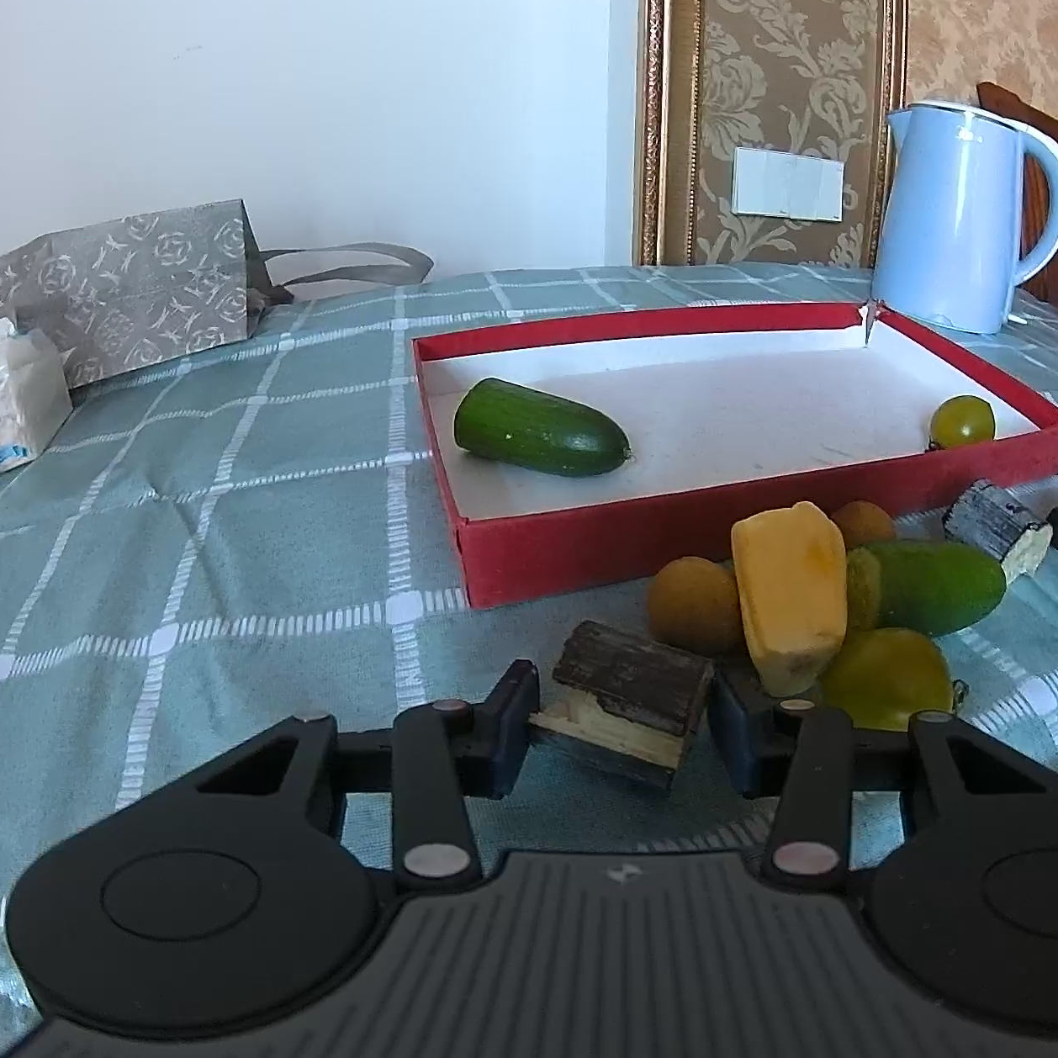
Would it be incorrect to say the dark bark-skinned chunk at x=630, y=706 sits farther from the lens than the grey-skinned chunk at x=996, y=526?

yes

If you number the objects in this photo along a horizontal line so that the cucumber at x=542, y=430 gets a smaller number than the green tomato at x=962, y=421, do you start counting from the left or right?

left

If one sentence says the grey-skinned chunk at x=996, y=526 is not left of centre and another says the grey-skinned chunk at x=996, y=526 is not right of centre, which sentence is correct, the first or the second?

the first

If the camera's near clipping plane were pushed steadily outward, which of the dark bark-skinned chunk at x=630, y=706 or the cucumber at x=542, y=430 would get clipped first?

the dark bark-skinned chunk

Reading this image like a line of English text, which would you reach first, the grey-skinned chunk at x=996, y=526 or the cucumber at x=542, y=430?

the cucumber

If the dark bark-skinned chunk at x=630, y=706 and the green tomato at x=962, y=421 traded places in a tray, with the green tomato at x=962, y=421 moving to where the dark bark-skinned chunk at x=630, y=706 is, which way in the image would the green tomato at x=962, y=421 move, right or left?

left

